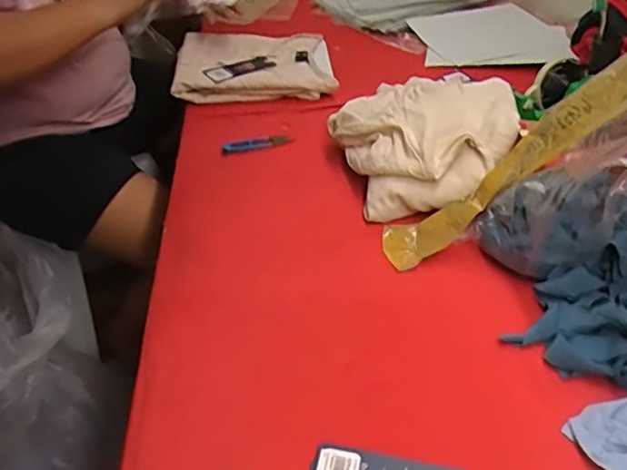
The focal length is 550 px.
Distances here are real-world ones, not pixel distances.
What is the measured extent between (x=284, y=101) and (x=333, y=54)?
199 mm

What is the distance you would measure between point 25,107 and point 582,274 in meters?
0.816

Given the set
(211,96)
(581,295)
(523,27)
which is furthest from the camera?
(523,27)

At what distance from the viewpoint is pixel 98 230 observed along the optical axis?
2.995 ft

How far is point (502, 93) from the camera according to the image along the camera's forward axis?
714 millimetres

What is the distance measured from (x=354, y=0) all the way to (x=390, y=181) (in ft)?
2.346

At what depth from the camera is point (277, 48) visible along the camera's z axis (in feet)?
3.221

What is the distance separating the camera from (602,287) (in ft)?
1.776

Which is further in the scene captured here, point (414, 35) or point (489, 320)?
point (414, 35)

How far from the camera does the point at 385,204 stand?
65.3cm

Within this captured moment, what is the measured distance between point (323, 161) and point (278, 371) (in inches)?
13.46

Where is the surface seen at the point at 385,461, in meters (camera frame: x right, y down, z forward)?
(0.058, 0.181, 0.441)

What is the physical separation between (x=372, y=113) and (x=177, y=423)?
0.441m

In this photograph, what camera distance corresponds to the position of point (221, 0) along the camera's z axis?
845 millimetres

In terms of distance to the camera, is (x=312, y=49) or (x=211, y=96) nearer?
(x=211, y=96)

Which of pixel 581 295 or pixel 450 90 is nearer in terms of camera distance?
pixel 581 295

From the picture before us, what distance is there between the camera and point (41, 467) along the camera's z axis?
36.48 inches

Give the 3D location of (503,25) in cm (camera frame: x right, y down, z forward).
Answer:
(37.8, -41.6, 109.9)

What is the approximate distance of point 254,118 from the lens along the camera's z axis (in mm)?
855

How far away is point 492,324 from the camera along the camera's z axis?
0.542 metres

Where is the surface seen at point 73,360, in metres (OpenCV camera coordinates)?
(-0.462, 0.242, 1.064)

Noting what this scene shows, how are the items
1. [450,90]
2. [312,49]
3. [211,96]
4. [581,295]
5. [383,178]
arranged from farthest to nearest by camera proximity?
[312,49]
[211,96]
[450,90]
[383,178]
[581,295]

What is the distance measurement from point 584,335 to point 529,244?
102 mm
